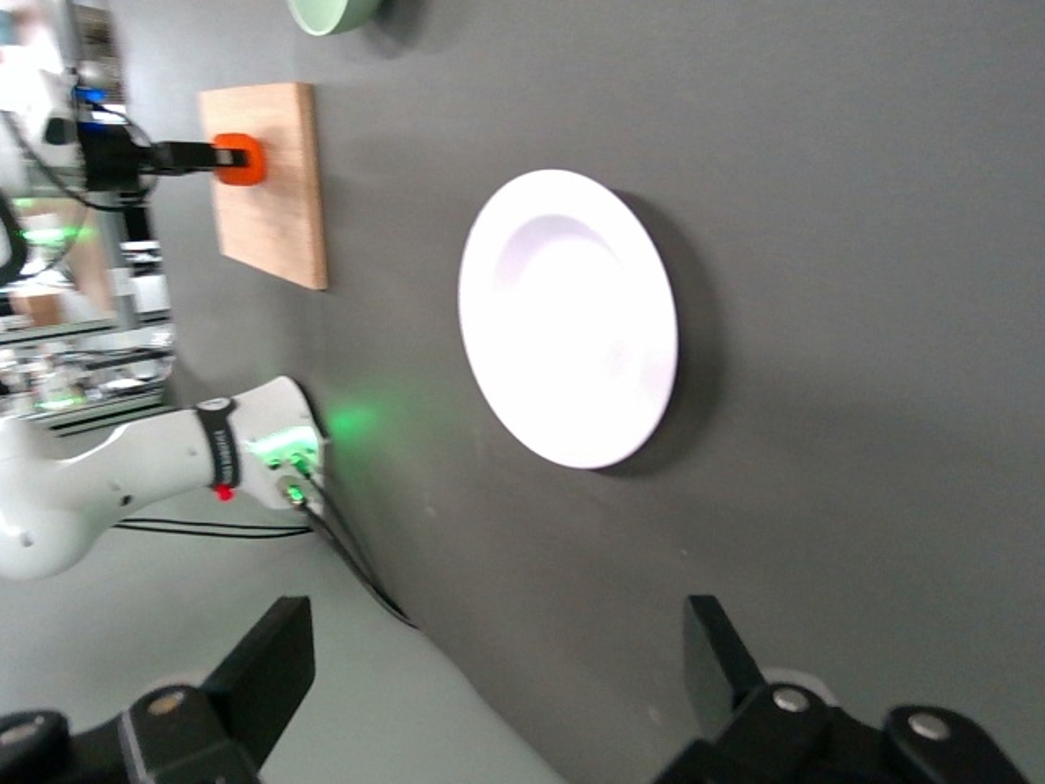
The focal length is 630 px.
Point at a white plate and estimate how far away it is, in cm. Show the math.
Location: (564, 293)
Edge pixels: (541, 172), (595, 468)
Apparent size = sqrt((595 - 541)^2 + (468 - 172)^2) = 301 px
Actual size: about 21.3 cm
Distance from the camera = focal length * actual size / apparent size = 630 * 21.3 / 301 = 44.6 cm
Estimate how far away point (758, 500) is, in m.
0.406
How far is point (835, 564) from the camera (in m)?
0.377
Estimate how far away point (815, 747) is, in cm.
9.4
